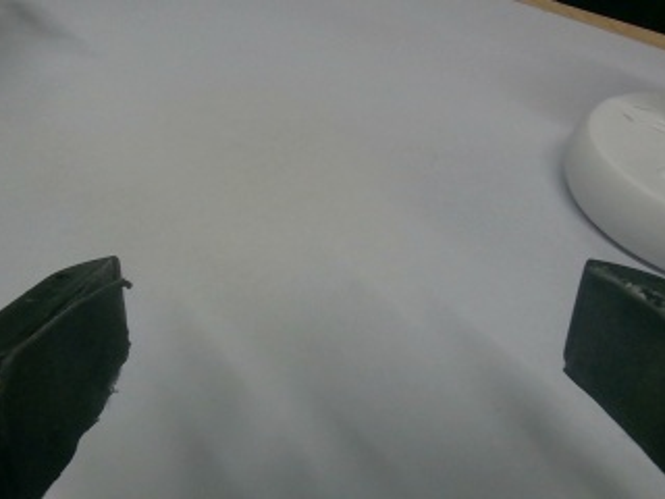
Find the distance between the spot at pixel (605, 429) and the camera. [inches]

The camera is 5.8 in from the spot at pixel (605, 429).

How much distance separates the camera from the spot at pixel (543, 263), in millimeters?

Estimated at 196 mm.

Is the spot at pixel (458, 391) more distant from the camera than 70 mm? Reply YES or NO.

YES

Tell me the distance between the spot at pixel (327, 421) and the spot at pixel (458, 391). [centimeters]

I get 4.5 cm.

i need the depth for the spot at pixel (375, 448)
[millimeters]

137 mm or so.

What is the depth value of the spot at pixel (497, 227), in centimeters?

I'd estimate 20.8 cm.

